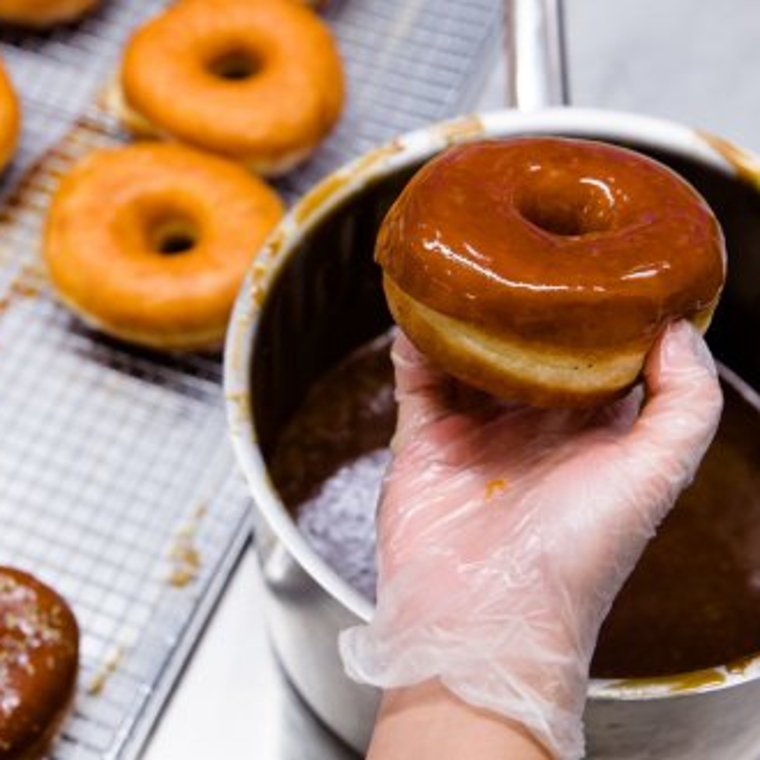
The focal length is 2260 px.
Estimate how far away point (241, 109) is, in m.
0.894
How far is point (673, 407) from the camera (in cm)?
61.7
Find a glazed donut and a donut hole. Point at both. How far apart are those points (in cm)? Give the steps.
Glazed donut: pixel (548, 264), depth ~ 60.4 cm
Donut hole: pixel (569, 206), depth ~ 63.0 cm
Difference in the image plane ~ 2.0 cm
Depth difference = 63.0 - 60.4 = 2.6 cm
Straight-line distance = sqrt(difference in the image plane**2 + depth difference**2) = sqrt(2.0**2 + 2.6**2) = 3.3 cm
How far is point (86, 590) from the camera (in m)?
0.813
